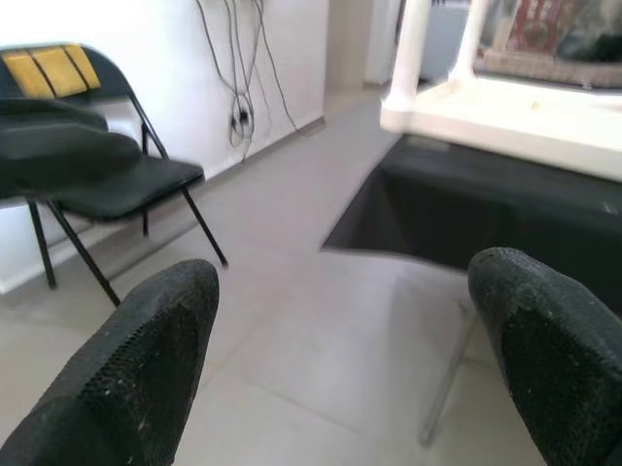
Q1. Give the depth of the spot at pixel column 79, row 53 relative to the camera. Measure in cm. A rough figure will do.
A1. 118 centimeters from the camera.

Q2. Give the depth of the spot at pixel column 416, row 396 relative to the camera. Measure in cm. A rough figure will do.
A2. 93 centimeters from the camera.

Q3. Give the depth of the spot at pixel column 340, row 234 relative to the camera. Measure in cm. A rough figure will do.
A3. 53 centimeters from the camera.

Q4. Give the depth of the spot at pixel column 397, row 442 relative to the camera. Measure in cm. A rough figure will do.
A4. 84 centimeters from the camera.

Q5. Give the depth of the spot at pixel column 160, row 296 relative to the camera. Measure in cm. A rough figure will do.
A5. 8 centimeters from the camera.

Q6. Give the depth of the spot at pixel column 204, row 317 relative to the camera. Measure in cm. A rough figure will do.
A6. 9 centimeters from the camera.

